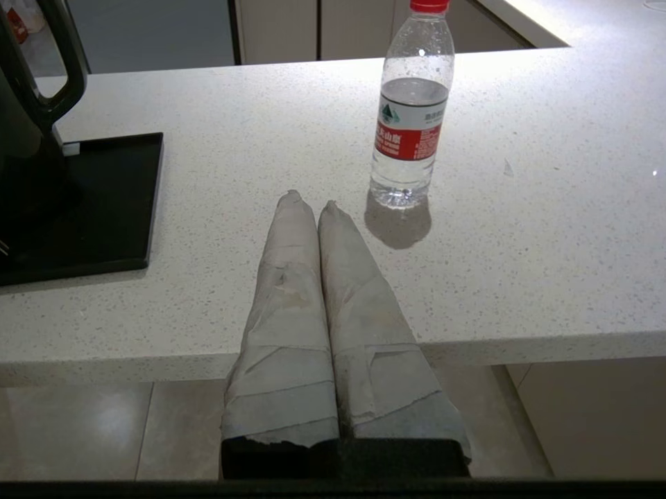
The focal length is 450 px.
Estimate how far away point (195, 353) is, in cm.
36.3
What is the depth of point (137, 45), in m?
1.81
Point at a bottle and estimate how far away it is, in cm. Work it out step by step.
Position in the image: (411, 117)
Edge pixels: (378, 105), (444, 113)
Span in pixels = √((444 − 378)² + (113 − 105)²) = 66 px
Real span ≈ 6.1 cm
Distance = focal length × real span ÷ span in pixels = 450 × 6.1 ÷ 66 = 41.6 cm
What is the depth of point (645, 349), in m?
0.37
